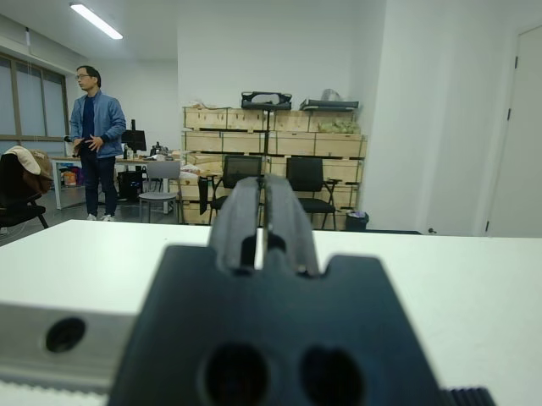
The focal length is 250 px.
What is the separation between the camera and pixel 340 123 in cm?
278.3

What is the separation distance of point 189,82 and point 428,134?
8.858ft

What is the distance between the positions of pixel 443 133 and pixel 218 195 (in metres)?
2.270

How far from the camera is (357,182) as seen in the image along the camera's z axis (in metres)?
2.625

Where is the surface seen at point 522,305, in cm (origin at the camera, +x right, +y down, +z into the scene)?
(38.6, 14.8, 34.7)

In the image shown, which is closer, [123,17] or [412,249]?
[412,249]

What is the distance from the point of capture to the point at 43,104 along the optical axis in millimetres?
4031

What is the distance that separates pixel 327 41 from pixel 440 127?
156.9 cm

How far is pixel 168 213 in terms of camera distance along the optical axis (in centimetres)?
276.2

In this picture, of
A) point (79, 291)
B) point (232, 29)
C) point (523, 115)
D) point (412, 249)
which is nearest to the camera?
point (79, 291)

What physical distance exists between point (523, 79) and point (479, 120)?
0.442 meters

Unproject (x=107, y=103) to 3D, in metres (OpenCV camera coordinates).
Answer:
(-1.341, -0.907, 2.243)

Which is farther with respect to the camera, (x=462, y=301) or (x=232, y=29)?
(x=232, y=29)

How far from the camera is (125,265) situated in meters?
0.445

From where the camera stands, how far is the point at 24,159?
164.4 centimetres

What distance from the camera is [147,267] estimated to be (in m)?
0.440

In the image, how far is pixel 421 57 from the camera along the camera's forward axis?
228.1 centimetres

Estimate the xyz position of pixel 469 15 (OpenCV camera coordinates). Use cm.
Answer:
(193.2, -171.2, 216.6)

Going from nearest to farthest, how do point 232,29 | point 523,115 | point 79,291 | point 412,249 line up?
point 79,291 < point 412,249 < point 523,115 < point 232,29

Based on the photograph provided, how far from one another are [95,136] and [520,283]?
107.15 inches

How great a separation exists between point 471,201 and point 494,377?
2.896m

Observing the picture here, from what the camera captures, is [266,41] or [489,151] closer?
[489,151]

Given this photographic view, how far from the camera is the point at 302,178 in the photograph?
2514 millimetres
